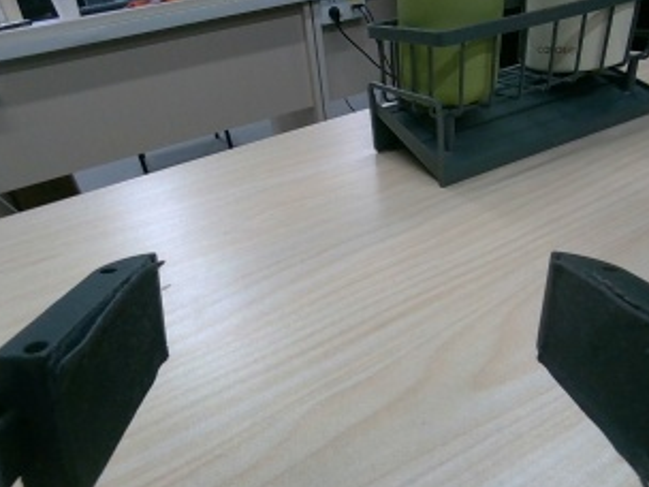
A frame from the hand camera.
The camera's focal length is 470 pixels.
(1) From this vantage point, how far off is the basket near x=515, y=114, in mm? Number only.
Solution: 375
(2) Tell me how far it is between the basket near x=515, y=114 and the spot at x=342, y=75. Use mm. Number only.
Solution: 1448
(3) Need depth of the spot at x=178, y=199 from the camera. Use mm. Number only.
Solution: 376
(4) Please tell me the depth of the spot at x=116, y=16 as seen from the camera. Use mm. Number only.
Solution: 1334
